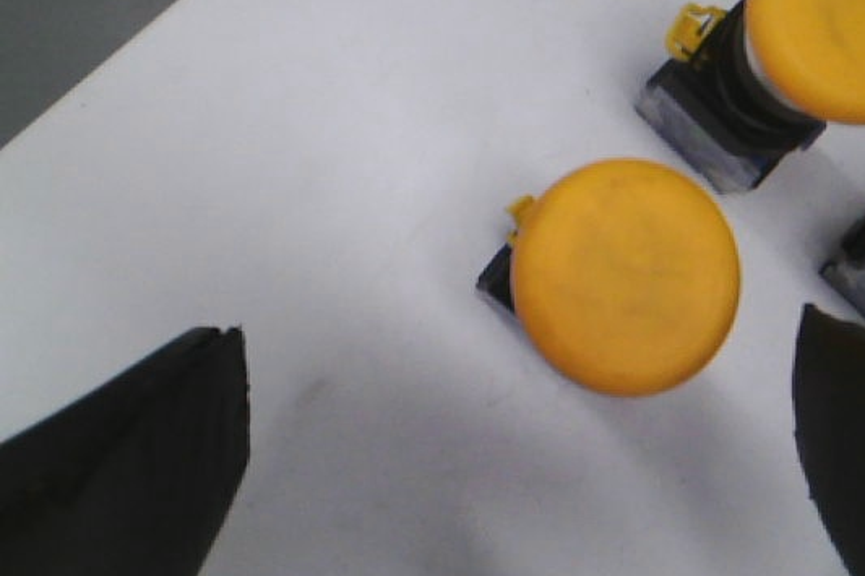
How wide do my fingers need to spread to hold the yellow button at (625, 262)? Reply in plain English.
3.8 cm, roughly.
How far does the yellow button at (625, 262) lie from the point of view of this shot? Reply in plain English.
The camera is 13.0 cm from the yellow button at (625, 262).
